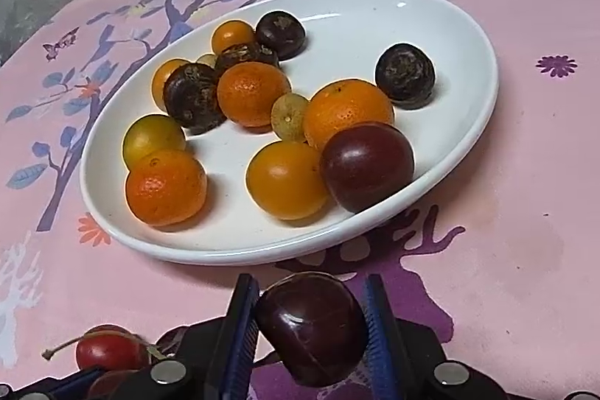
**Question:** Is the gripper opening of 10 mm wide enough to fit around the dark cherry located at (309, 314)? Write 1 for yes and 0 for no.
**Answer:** 0

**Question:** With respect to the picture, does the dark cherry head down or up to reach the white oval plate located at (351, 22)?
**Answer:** up

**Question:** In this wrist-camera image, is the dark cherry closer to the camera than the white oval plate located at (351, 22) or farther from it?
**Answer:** closer

